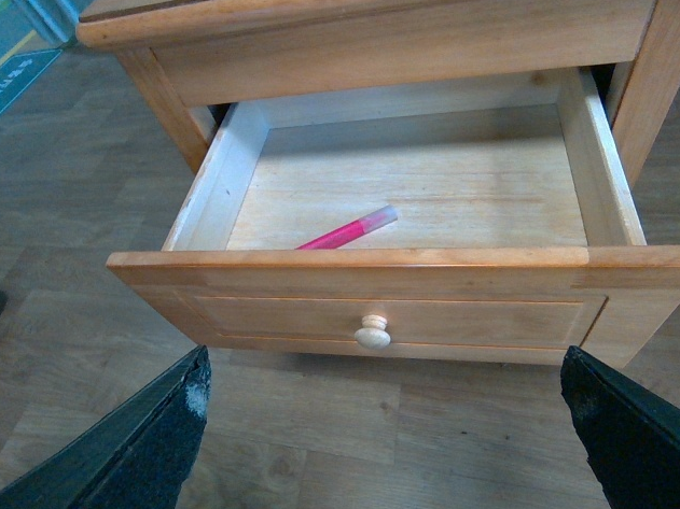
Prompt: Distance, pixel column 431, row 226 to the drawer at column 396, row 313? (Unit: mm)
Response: Estimated: 131 millimeters.

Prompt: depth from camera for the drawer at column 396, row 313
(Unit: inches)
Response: It's about 11.7 inches away.

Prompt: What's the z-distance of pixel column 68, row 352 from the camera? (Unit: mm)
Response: 790 millimeters, roughly.

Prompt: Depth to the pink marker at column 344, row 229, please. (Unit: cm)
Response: It's roughly 40.9 centimeters from the lens.

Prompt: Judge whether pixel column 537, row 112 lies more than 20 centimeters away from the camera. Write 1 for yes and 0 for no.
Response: 1

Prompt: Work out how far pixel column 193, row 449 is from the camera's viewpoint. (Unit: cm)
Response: Estimated at 9.0 centimeters.

